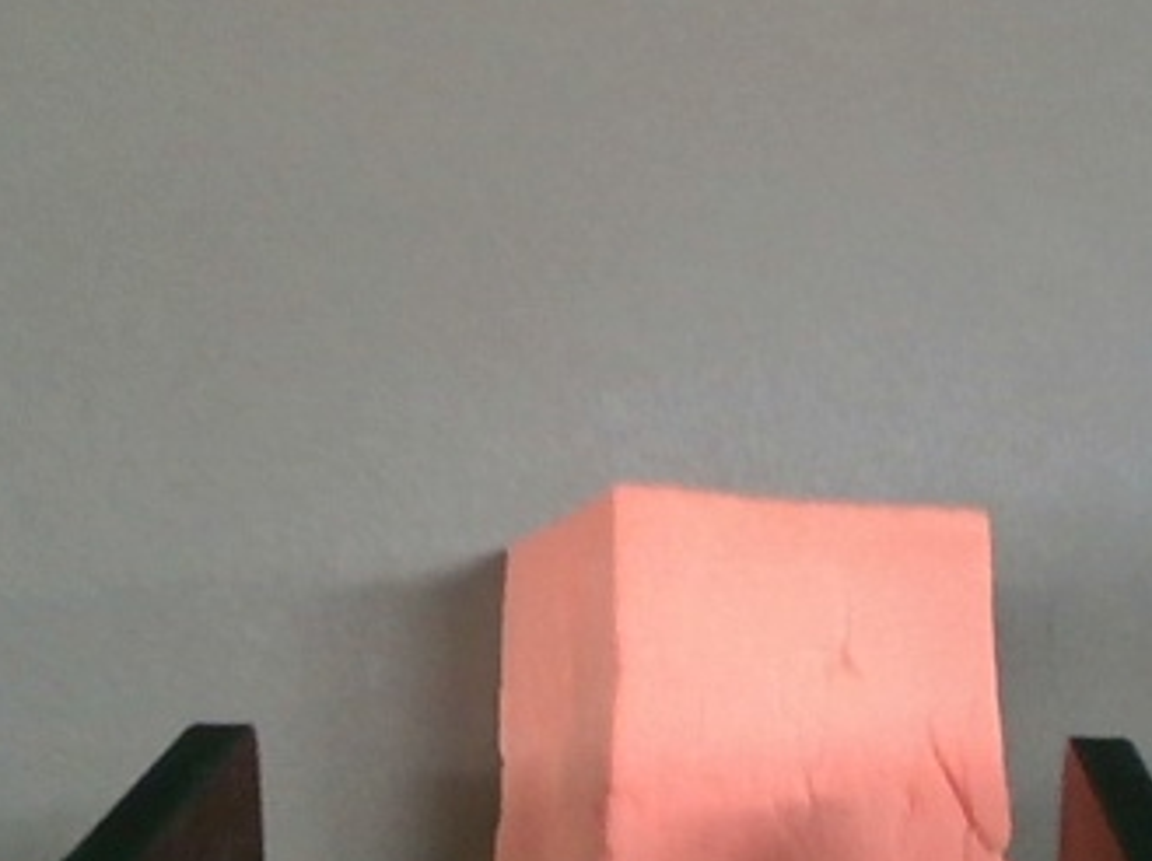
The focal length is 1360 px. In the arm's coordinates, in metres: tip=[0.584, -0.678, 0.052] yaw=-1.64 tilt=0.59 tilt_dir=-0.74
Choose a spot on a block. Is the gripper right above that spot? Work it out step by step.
Block: pixel (751, 726)
Spot straight below the gripper: (664, 818)
Gap right in the image ≈ 0.009 m
Gap up in the image ≈ 0.011 m
Image right, in the arm's axes = (cos(yaw), sin(yaw)) = (cos(-1.64), sin(-1.64)) = (-0.069, -0.998)
Image up, in the arm's axes = (-sin(yaw), cos(yaw)) = (0.998, -0.069)
Move = gap right × image right + gap up × image up = 0.009 × (-0.069, -0.998) + 0.011 × (0.998, -0.069) = (0.010, -0.010) m
New position = tip + move = (0.584, -0.678) + (0.010, -0.010) = (0.594, -0.688) m
Distance to move = √(0.010² + (-0.010)²) = 0.014 m
Lined up (within 0.02 m)? 0.014 < 0.02, so yes
